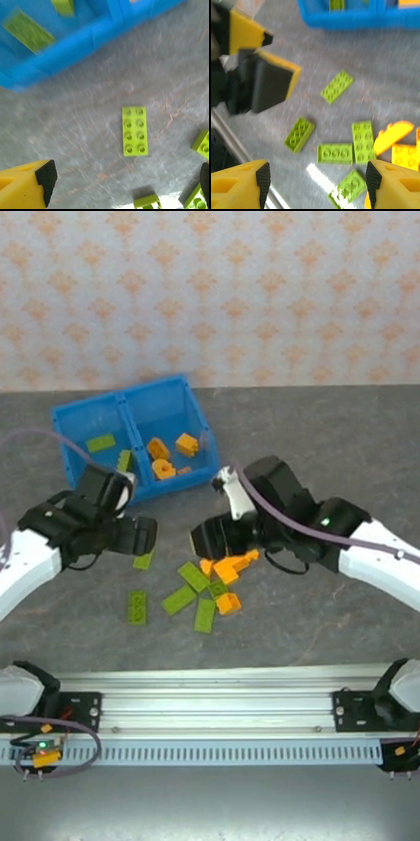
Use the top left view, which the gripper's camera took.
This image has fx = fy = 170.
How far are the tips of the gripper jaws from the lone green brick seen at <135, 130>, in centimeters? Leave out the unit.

13.2

